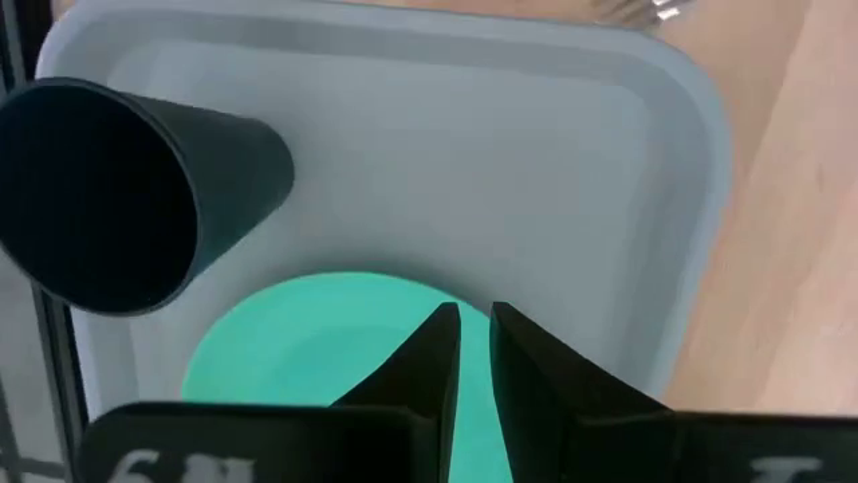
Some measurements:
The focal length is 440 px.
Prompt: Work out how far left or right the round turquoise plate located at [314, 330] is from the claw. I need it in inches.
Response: 3.3 in left

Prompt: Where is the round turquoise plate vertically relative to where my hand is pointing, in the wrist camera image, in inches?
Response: 3.3 in down

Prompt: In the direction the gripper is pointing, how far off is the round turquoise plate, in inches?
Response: 5.3 in

